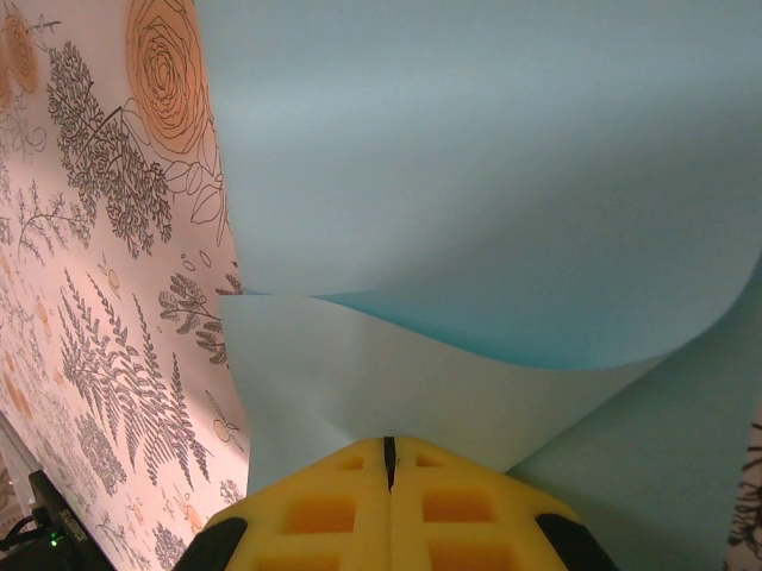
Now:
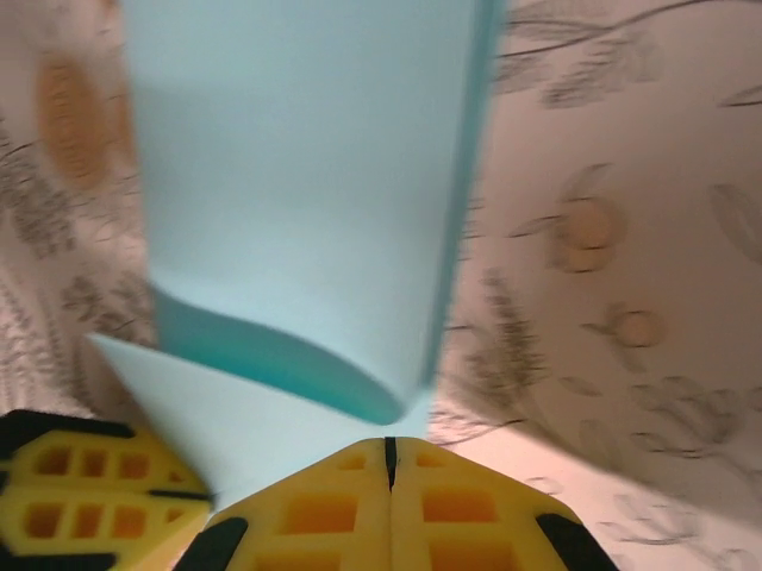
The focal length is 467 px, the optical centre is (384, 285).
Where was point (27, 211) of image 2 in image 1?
[121, 197]
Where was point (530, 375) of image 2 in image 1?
out of view
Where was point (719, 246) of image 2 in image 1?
out of view
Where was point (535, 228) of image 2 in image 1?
out of view
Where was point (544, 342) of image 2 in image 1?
out of view
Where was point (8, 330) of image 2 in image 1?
[109, 342]
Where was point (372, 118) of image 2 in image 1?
out of view
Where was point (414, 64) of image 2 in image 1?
out of view
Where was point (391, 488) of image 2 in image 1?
on the gripper
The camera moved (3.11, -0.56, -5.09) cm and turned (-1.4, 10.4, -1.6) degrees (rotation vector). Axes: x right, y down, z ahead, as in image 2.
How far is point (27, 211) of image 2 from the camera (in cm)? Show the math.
Match in image 1: (121, 197)
Lens distortion: small
Corrected for the turn = (121, 197) rotated by (1.4, -10.4, 1.6) degrees = (-4, 163)
Disparity in y = 163 - 211 = -48 px
Pixels from centre = 163 - 285 = -122 px
Depth = (focal length * move down - pixels from centre * move ahead) / disparity = (467 * (-0.56) - (-122) * (-5.09)) / (-48) = (-261.52 - 620.98) / (-48) = -882.5 / (-48) = 18.4 cm
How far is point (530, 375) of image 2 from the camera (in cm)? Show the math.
Match in image 1: out of view, so can't triangulate
Estimated depth ~ 9.4 cm
